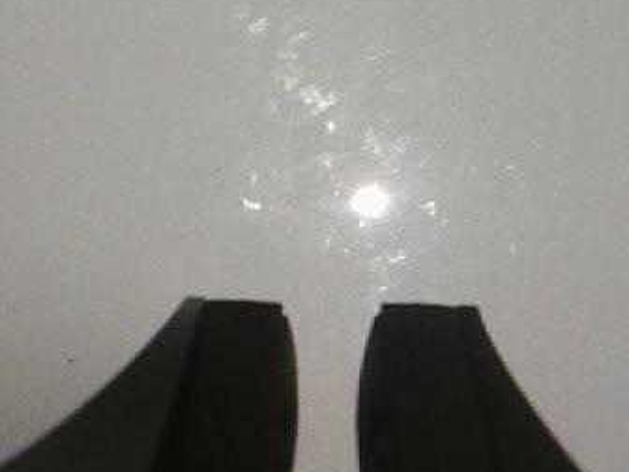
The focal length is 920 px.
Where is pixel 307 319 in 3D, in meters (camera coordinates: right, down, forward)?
(-0.002, 0.031, 0.348)

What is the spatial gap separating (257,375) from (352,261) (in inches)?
10.14

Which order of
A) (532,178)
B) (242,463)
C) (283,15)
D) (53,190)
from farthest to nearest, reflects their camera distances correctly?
(283,15) → (53,190) → (532,178) → (242,463)

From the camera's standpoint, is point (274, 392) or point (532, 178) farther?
point (532, 178)

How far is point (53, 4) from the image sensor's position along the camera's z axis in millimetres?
446

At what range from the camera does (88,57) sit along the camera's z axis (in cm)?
42.7

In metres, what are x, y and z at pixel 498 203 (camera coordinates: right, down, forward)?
(0.073, -0.013, 0.360)

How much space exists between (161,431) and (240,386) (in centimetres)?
1.4

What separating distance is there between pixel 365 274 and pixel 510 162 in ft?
0.248

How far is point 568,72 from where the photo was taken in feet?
1.265

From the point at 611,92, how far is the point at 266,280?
162 millimetres

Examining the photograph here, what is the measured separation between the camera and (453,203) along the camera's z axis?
1.192 feet

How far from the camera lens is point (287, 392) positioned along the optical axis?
0.325 ft

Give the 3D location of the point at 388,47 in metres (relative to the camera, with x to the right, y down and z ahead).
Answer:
(0.033, -0.084, 0.405)

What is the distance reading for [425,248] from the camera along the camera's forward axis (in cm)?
35.6

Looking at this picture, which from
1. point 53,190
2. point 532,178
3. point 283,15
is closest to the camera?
point 532,178

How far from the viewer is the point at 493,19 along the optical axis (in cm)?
40.4

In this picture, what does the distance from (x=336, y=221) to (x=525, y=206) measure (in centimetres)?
7.4

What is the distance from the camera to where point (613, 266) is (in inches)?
13.44

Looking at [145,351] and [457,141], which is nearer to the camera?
[145,351]

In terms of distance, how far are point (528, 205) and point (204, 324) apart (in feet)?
0.875

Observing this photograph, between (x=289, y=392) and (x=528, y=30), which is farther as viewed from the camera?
(x=528, y=30)

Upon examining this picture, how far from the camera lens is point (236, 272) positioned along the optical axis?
1.187 feet
